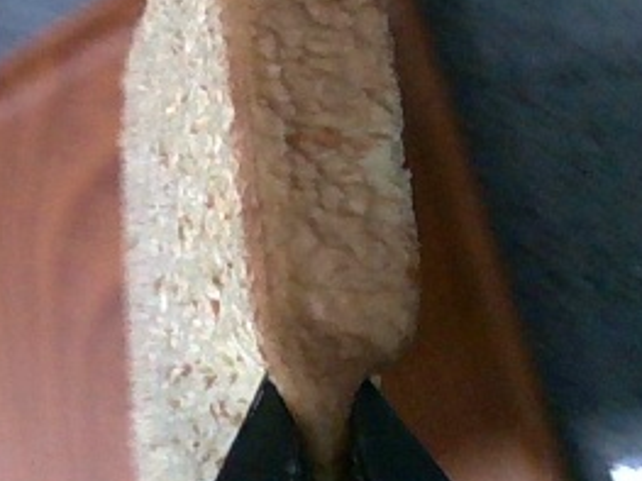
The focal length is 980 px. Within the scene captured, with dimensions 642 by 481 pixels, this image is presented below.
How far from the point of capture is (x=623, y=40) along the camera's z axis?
0.180 metres

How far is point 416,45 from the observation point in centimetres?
19.7

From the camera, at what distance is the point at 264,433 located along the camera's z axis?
0.285 ft

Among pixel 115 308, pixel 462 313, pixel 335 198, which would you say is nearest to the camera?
pixel 335 198

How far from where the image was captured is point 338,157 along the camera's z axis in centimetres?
8.8

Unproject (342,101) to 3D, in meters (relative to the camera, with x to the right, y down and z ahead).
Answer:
(0.002, -0.013, 0.089)

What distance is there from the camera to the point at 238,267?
0.091m

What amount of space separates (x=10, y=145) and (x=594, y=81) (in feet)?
0.536

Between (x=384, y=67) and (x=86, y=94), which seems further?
(x=86, y=94)

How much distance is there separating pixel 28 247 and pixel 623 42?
0.168 m

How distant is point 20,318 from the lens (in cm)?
27.2

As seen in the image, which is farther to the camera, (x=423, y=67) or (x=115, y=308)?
(x=115, y=308)

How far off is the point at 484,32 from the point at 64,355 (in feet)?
0.469

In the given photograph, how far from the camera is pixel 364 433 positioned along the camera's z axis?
89mm

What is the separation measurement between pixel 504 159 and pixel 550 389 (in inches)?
1.74

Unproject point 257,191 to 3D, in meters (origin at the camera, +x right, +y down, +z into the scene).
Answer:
(-0.006, -0.004, 0.086)

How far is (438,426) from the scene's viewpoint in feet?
0.657

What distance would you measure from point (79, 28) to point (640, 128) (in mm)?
138

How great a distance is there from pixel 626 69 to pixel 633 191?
0.072 feet

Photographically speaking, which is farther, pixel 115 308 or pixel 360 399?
pixel 115 308

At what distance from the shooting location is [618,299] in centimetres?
18.3

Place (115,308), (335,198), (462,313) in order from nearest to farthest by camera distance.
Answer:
(335,198) → (462,313) → (115,308)

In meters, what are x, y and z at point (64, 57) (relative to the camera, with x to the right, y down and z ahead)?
(-0.069, -0.049, 0.252)
